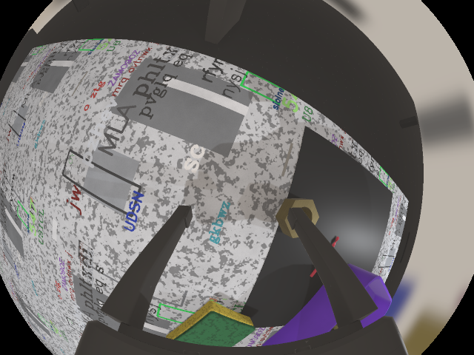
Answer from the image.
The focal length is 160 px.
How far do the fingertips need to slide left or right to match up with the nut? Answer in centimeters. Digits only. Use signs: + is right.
5.4
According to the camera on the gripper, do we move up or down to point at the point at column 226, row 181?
up
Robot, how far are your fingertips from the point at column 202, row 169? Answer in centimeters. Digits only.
5.4
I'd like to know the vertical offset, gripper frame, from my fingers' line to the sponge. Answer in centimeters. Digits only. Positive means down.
11.4
